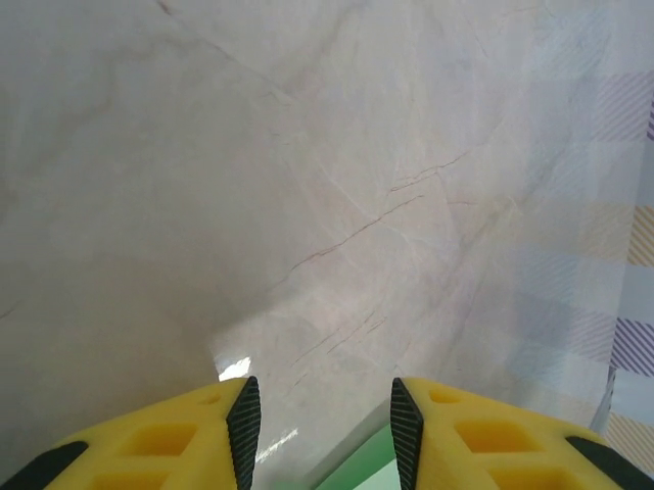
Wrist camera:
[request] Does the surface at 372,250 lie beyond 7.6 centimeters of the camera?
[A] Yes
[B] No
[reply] A
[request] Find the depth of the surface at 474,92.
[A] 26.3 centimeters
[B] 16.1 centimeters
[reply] B
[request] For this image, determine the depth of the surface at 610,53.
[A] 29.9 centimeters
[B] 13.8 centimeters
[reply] A
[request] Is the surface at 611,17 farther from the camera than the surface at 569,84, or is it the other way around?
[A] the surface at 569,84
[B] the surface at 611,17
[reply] B
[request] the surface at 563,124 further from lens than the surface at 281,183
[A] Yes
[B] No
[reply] A
